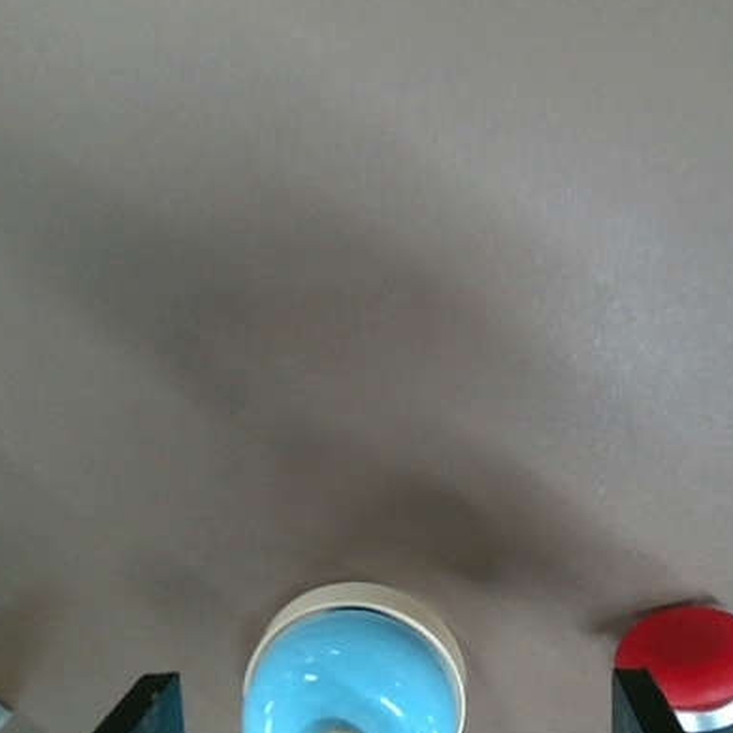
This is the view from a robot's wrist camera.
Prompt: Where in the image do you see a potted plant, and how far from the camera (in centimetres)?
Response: I can't answer that: there isn't a potted plant in the photo.

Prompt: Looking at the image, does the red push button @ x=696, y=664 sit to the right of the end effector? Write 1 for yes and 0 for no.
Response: 1

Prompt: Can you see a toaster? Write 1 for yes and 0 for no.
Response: 0

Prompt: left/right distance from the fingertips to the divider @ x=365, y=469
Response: This photo doesn't show any divider.

